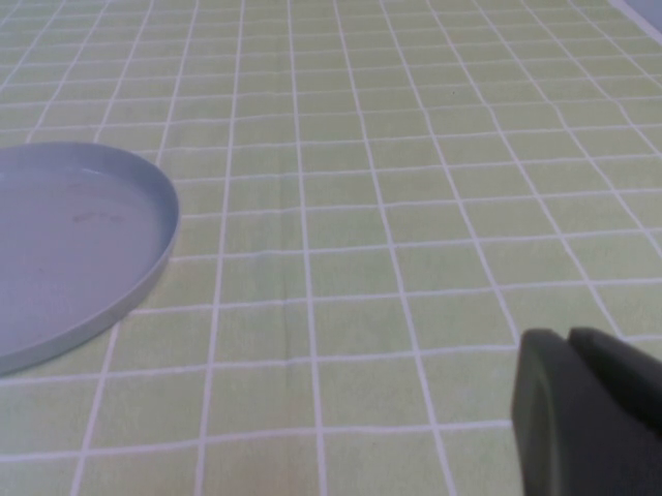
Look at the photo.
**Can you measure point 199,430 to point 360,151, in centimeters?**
They're about 23.1 cm apart.

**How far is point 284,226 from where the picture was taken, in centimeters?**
It's 37.5 cm away.

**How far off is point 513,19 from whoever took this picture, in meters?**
The depth is 0.588 m.

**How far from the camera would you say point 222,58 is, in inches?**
The camera is 21.4 in from point 222,58.

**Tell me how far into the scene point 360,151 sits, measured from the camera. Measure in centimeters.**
Approximately 43.2 cm.

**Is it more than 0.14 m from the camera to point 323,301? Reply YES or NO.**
YES

